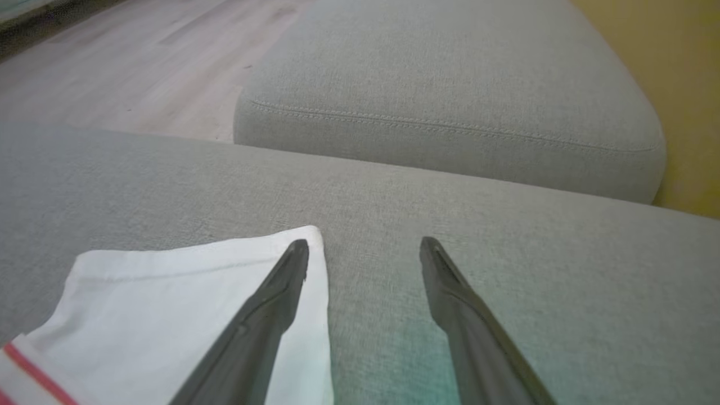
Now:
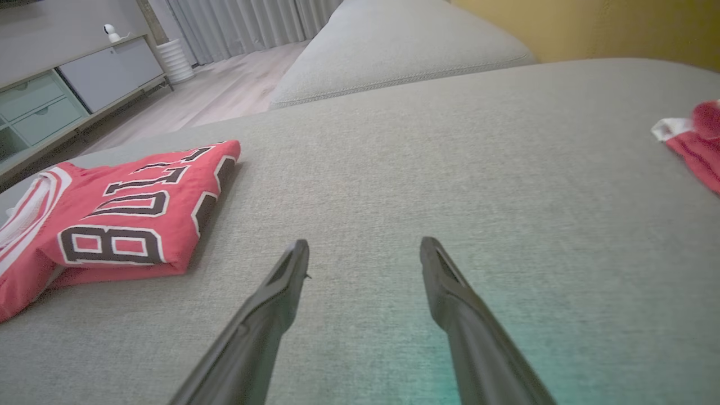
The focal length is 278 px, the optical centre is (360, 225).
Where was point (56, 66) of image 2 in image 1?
out of view
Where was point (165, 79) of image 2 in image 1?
out of view
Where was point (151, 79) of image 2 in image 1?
out of view
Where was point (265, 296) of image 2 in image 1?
on the gripper
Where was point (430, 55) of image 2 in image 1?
[513, 98]
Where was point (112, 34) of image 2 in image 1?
out of view
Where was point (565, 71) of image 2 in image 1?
out of view
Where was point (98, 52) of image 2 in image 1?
out of view
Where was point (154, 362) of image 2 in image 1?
out of view
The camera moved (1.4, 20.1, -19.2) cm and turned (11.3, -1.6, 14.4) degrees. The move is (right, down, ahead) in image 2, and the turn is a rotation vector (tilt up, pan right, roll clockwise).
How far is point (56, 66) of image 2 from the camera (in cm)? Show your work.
Same point in image 1: out of view, so can't triangulate
Estimated depth ≈ 159.1 cm
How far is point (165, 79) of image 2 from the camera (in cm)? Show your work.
Same point in image 1: out of view, so can't triangulate
Estimated depth ≈ 249.3 cm
